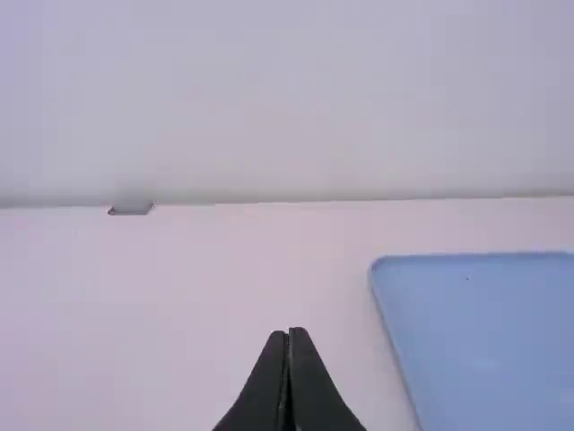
Q: Depth check: which is nearer the camera, the spot at pixel (x=398, y=334) or the spot at pixel (x=280, y=239)?
A: the spot at pixel (x=398, y=334)
Q: Depth-wise, which is further back, the spot at pixel (x=389, y=329) or the spot at pixel (x=290, y=175)?
A: the spot at pixel (x=290, y=175)
Q: When you look at this photo, can you tell me which of the two, the spot at pixel (x=135, y=118) or the spot at pixel (x=488, y=315), is positioned farther away from the camera that took it?
A: the spot at pixel (x=135, y=118)
Q: distance from camera to the spot at pixel (x=132, y=224)? Round it.
A: approximately 21 inches
Q: How far from the spot at pixel (x=135, y=118) is the spot at pixel (x=488, y=315)? Round it.
A: approximately 21 inches
